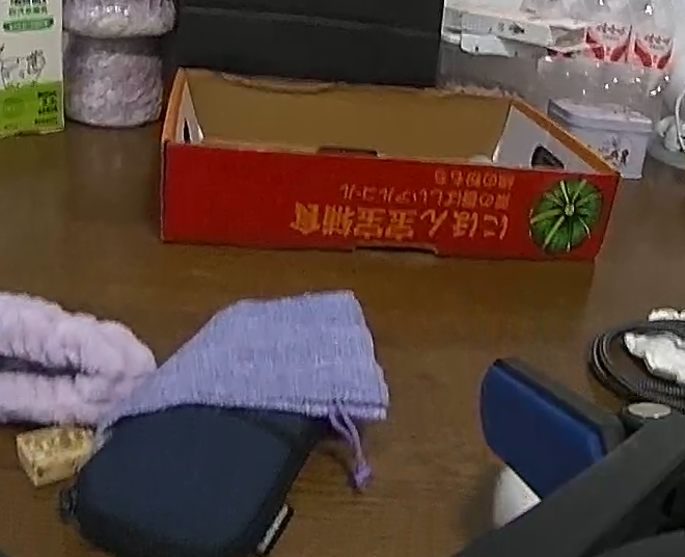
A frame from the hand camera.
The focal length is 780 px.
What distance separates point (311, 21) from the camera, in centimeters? Its depth is about 70.5 cm.
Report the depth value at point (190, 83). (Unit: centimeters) 67.7 cm or so.
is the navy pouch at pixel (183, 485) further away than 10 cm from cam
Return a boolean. True
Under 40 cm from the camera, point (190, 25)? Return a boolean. False
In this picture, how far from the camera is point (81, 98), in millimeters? Depth: 719 mm.
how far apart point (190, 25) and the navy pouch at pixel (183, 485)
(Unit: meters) Best guess: 0.536 m.
